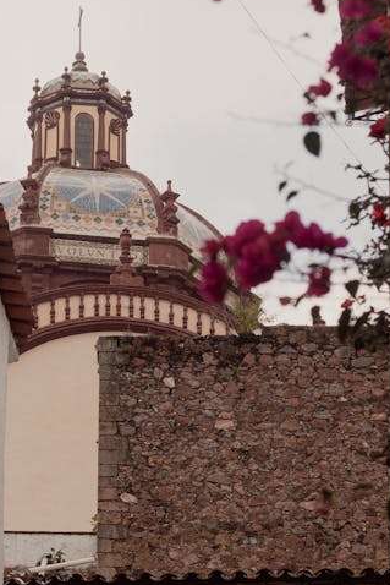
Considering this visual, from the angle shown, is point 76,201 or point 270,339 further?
point 76,201

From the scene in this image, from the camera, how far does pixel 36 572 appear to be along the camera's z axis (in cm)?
2802

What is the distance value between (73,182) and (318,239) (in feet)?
199

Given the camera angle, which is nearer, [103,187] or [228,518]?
[228,518]

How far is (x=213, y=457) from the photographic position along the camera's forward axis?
28.9m

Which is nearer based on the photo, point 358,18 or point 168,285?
point 358,18

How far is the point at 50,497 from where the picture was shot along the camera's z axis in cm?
4556

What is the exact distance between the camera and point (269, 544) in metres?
28.3

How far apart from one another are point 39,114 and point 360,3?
228 feet

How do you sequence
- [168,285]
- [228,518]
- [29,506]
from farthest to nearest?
[168,285] → [29,506] → [228,518]

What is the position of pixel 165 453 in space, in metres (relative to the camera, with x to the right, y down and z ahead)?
(-0.32, 1.73, 28.91)

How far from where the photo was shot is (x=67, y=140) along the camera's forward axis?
7517 centimetres

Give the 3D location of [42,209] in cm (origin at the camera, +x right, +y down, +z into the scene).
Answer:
(-371, -200, 6504)

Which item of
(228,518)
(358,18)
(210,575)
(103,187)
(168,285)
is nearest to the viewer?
(358,18)

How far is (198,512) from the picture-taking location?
2856cm

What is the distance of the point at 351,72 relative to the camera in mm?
7668

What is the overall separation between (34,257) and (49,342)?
1243 cm

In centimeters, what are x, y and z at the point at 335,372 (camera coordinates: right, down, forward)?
(153, 87, 2924)

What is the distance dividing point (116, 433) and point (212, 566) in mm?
1877

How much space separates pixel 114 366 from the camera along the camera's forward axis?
29176mm

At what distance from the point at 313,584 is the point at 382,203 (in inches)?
567

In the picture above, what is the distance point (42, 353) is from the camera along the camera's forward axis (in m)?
46.3

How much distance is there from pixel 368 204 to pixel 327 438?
63.8ft
